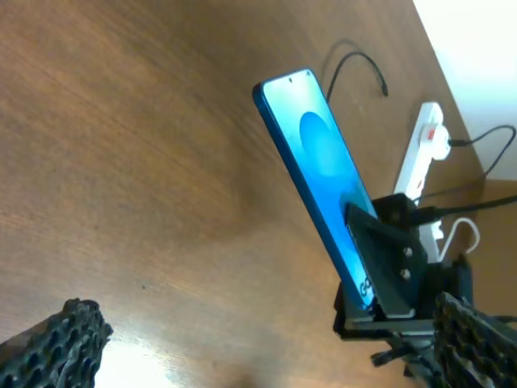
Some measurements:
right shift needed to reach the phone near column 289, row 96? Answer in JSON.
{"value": true}
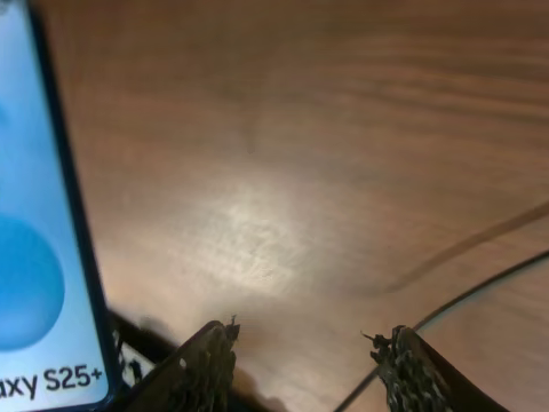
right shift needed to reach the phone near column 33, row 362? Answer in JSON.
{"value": false}
